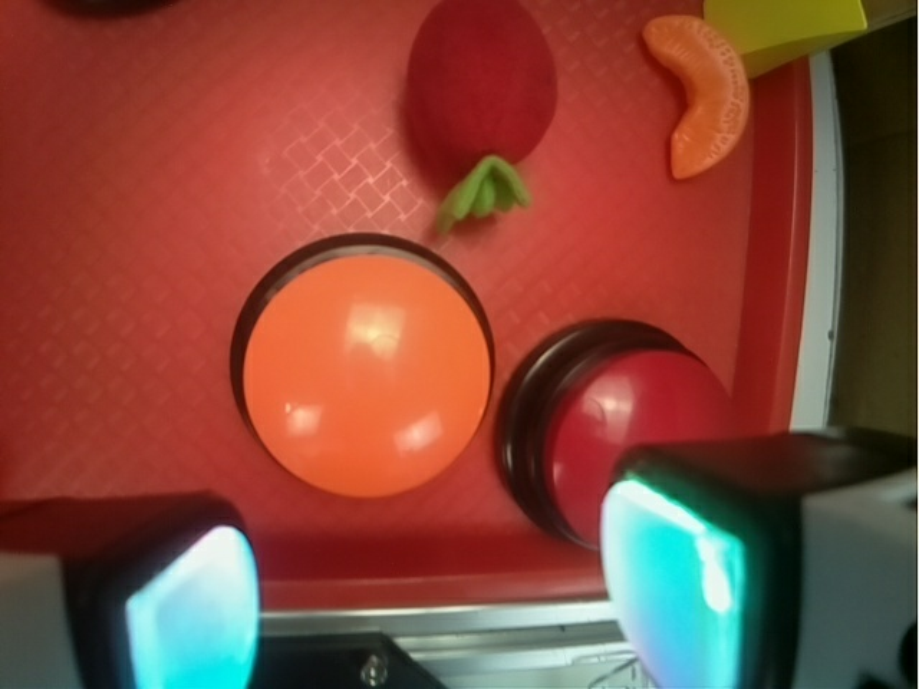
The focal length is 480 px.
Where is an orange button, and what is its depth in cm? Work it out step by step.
Pixel: (366, 378)
Edges: (243, 376), (488, 376)
Span in the image = 488 - 243 = 245 px
True span ≈ 7.1 cm
Distance = focal length × true span / span in the image = 480 × 7.1 / 245 = 13.9 cm
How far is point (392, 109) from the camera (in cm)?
16.1
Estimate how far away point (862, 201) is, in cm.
19.9
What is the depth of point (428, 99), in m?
0.133
